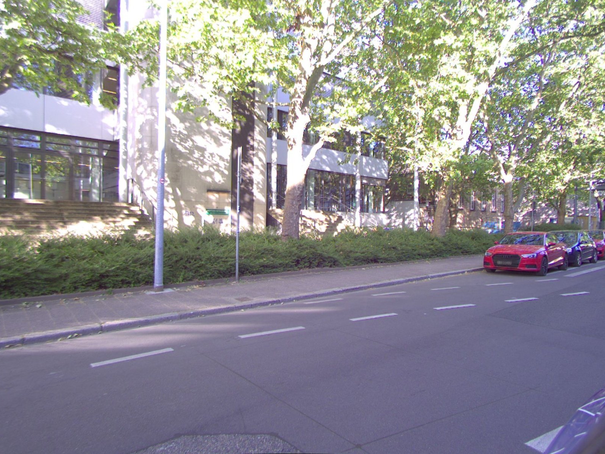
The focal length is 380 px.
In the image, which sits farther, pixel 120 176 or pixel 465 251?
pixel 465 251

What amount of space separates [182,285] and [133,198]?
992 centimetres

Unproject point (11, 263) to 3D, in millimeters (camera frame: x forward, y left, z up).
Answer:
(6632, 5277, -639)

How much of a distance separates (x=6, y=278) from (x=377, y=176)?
1209 inches

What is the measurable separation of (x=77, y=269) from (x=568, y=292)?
35.2 ft

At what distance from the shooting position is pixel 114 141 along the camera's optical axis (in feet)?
63.7

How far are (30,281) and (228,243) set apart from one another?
483cm

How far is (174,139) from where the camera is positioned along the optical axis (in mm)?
16456

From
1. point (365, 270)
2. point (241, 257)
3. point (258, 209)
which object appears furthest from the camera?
point (258, 209)

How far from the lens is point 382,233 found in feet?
53.6

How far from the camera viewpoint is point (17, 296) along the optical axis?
642 centimetres

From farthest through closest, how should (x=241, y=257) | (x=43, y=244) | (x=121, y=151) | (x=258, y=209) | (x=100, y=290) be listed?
(x=258, y=209) → (x=121, y=151) → (x=241, y=257) → (x=43, y=244) → (x=100, y=290)

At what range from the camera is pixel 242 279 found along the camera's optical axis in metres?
9.45

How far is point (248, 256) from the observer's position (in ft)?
32.9

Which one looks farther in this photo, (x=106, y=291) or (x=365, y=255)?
(x=365, y=255)

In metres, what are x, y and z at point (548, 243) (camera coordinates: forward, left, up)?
(12.89, -8.24, -0.54)

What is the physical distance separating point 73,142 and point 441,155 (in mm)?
20818

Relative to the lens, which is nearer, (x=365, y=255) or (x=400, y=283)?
(x=400, y=283)

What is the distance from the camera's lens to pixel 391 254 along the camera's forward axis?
13866 mm

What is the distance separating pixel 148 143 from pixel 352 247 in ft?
32.9

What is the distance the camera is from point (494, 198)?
188ft

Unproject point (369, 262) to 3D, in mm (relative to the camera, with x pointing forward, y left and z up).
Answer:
(13151, -2327, -1179)

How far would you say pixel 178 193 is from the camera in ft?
54.6
